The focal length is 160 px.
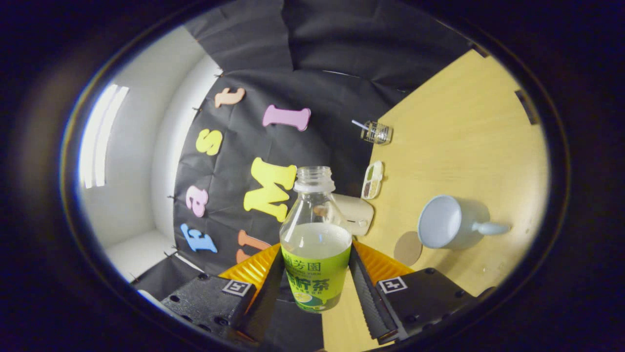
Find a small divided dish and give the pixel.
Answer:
(373, 180)

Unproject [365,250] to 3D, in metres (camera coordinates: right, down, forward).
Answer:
(0.041, 0.068, 0.114)

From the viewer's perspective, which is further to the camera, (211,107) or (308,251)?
(211,107)

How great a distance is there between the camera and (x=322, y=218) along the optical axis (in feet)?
0.374

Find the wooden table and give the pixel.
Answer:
(468, 132)

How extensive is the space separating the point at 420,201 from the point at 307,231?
1.068 feet

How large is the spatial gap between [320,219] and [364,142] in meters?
0.790

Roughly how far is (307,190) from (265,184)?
774 mm

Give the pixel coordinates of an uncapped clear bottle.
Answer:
(315, 245)

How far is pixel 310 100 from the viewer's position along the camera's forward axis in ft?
2.765

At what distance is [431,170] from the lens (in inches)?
11.67

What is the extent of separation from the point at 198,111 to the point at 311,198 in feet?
4.359

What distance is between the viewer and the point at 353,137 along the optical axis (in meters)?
0.819

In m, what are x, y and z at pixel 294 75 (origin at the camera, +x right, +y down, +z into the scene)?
(-0.154, -0.809, 0.832)

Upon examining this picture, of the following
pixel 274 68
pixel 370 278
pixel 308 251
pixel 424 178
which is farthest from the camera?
pixel 274 68

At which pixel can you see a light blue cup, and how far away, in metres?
[447, 222], 0.135 metres

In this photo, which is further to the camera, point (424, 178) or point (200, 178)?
point (200, 178)

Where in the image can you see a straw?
[359,124]

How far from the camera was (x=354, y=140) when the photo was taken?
0.818 m

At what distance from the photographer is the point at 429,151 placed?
0.318m

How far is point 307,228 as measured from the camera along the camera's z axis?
11.0cm

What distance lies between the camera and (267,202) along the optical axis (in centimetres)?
83.2

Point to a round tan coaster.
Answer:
(407, 247)
